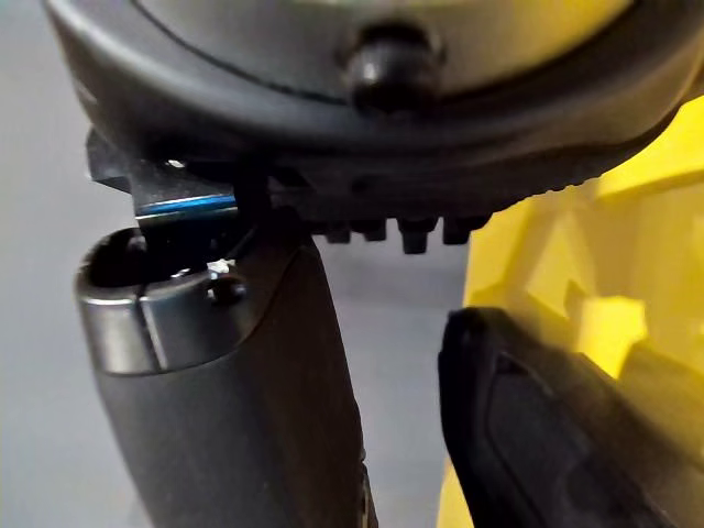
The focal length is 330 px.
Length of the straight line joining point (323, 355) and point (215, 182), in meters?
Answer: 0.040
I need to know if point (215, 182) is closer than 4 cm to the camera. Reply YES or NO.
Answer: NO
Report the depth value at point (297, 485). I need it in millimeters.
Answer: 62
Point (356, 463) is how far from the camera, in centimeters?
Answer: 8.1
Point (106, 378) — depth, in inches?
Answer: 2.0
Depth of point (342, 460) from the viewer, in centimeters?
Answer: 7.4
